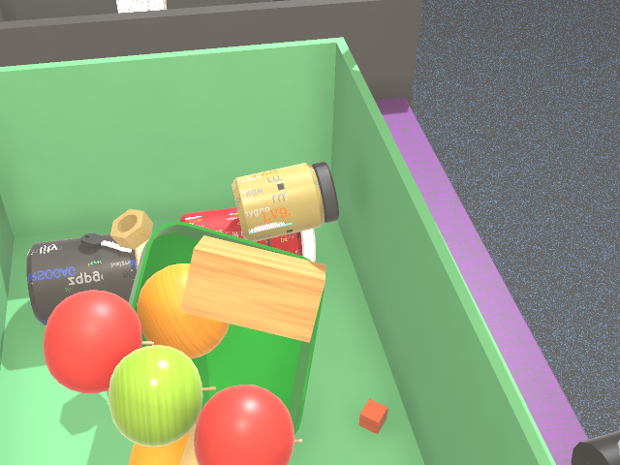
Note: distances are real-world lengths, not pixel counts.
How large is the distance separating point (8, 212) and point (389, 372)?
0.468m

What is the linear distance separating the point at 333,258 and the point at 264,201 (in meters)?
0.166

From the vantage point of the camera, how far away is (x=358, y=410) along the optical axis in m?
0.742

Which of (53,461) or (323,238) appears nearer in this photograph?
(53,461)

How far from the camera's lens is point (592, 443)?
535 millimetres

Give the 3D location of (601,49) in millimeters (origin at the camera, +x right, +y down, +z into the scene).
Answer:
(978, -614, 2615)

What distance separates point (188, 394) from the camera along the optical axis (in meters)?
0.556

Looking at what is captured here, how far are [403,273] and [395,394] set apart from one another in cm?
13.8

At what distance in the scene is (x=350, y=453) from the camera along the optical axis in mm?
707

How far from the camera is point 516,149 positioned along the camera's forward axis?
7.155ft

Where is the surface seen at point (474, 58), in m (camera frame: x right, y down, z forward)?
(0.540, -0.571, 2.557)

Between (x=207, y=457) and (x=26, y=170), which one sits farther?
(x=26, y=170)

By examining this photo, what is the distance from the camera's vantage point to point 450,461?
2.043 feet

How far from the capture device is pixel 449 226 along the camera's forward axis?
94.7 cm

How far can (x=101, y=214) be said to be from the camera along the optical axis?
919mm

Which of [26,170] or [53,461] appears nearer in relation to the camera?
[53,461]

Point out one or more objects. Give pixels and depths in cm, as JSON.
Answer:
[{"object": "jar", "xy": [285, 201], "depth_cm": 76.2}, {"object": "block", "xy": [254, 288], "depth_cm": 58.3}]

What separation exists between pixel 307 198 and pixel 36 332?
12.45 inches
